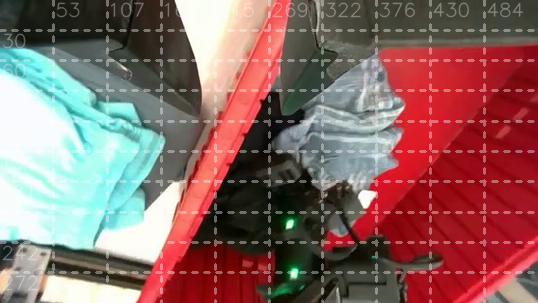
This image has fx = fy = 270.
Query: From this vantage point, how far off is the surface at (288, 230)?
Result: 323 mm
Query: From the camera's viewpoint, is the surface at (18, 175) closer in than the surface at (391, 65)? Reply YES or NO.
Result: YES
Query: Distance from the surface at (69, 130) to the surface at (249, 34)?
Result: 254 mm
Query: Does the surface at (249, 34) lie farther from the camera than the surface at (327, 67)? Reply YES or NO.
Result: YES
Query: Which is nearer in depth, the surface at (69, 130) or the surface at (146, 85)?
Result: The surface at (146, 85)
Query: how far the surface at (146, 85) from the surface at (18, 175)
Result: 353 mm
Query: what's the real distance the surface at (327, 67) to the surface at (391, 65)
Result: 397 mm
